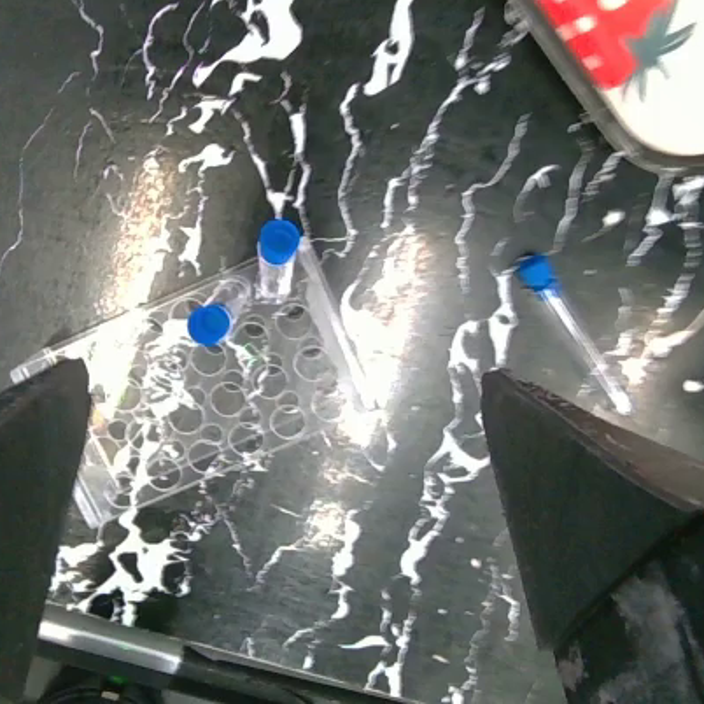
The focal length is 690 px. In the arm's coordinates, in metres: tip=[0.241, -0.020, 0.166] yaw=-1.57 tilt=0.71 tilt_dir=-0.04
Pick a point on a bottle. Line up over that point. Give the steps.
Bottle: at (535, 270)
Where the gripper would land: (283, 284)
Offset right in the image ≈ 0.110 m
Offset up in the image ≈ 0.007 m
Image right, in the arm's axes = (cos(yaw), sin(yaw)) = (cos(-1.57), sin(-1.57)) = (0.001, -1.000)
Image up, in the arm's axes = (-sin(yaw), cos(yaw)) = (1.000, 0.001)
Move = offset right × image right + offset up × image up = 0.110 × (0.001, -1.000) + 0.007 × (1.000, 0.001) = (0.007, -0.110) m
Target = tip + move = (0.241, -0.020) + (0.007, -0.110) = (0.248, -0.130) m
Distance to move = √(0.007² + (-0.110)²) = 0.110 m
Lined up already (within 0.02 m)? 0.110 ≥ 0.02, so no
